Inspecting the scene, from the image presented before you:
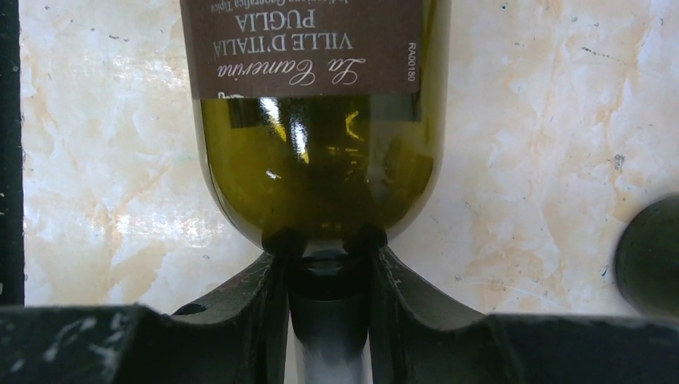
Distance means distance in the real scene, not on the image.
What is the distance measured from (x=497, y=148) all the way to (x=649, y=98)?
0.085m

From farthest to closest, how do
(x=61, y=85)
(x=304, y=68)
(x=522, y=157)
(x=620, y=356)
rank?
(x=522, y=157)
(x=61, y=85)
(x=304, y=68)
(x=620, y=356)

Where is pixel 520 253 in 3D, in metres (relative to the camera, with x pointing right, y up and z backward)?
(0.090, -0.029, -0.172)

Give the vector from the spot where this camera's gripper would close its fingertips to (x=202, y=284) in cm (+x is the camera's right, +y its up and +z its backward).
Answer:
(-5.5, -1.9, 0.0)

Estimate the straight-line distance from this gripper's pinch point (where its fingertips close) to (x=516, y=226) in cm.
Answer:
9.3

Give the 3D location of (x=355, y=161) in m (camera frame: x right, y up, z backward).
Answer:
(0.004, 0.008, -0.086)

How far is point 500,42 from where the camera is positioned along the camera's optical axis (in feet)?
0.500

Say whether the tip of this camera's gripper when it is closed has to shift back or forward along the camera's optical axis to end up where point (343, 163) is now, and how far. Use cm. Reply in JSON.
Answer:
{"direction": "back", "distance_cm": 6.3}

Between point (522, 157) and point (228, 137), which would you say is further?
point (522, 157)

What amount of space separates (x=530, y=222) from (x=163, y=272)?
172mm

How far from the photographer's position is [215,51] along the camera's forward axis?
0.079 metres

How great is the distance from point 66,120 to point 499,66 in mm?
180

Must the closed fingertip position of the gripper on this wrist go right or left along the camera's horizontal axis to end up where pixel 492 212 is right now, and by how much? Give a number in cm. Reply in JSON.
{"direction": "right", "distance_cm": 7.7}

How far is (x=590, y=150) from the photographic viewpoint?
6.66 inches

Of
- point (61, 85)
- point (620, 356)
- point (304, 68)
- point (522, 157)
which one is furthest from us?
point (522, 157)

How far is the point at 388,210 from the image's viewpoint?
0.314ft

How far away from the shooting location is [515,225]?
169 mm

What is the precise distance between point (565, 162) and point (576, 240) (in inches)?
1.64

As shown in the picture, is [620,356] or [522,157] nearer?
[620,356]

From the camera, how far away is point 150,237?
14.3cm

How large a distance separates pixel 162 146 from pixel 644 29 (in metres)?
0.225

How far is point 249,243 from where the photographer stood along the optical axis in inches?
5.89

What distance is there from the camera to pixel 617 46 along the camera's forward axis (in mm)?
162

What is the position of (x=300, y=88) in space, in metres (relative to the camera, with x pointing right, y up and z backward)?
(-0.009, 0.024, -0.077)

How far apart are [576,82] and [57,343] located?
20.1 centimetres

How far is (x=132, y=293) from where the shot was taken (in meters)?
0.145
